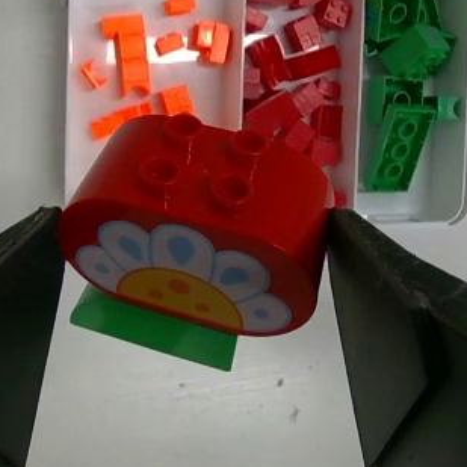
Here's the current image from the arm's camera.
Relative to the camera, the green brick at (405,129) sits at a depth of 0.396 m.
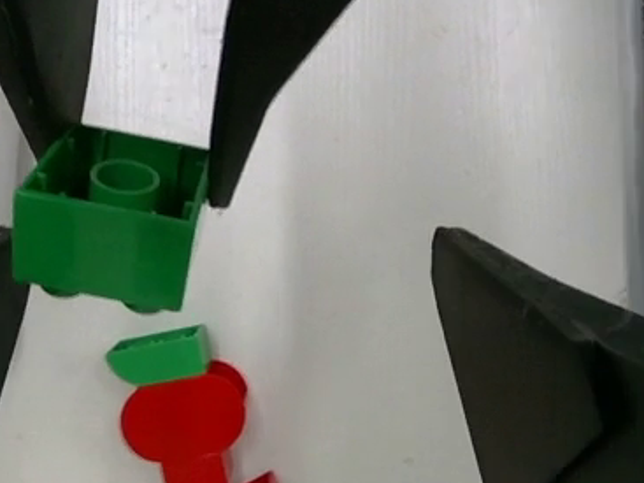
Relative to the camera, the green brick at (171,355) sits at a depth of 0.338 m.
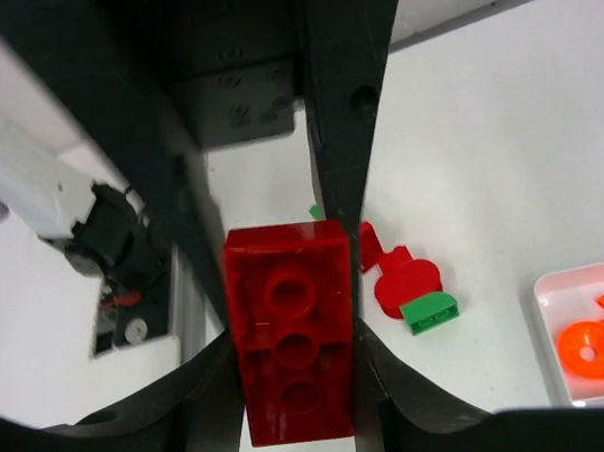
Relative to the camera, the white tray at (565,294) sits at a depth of 0.384 m.
